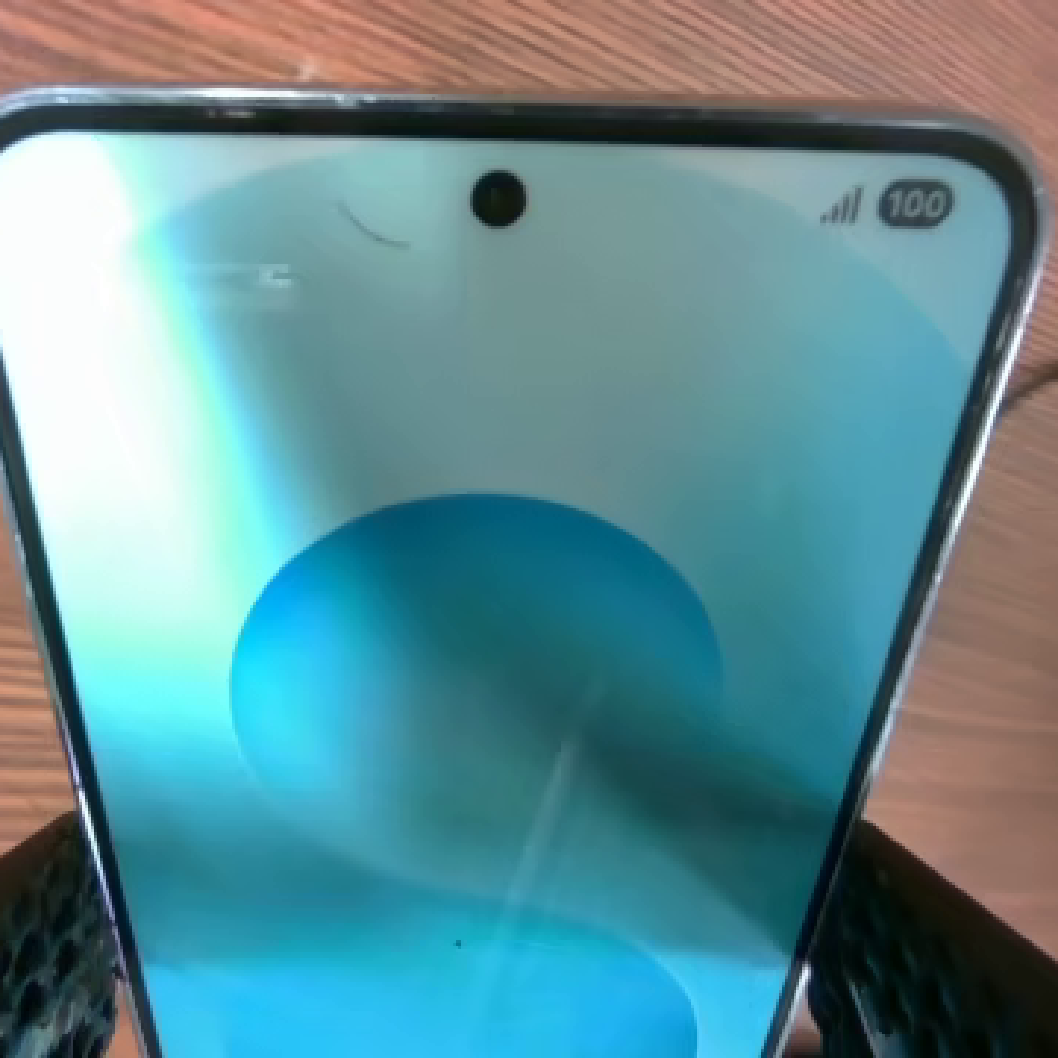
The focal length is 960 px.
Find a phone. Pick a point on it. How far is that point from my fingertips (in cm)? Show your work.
Where the fingertips would meet: pixel (459, 868), depth: about 9.5 cm
Phone: pixel (489, 386), depth: about 6.4 cm
Ahead = object depth - fingertip depth = 6.4 - 9.5 = -3.1 cm
Right of the fingertips: about 0.2 cm
Down from the fingertips: about -4.3 cm
Straight-line distance = sqrt(ahead^2 + right^2 + down^2) = sqrt((-3.1)^2 + 0.2^2 + (-4.3)^2) = 5.3 cm
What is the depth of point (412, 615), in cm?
7.2
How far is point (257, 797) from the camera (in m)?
0.080
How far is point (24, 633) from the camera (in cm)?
22.0
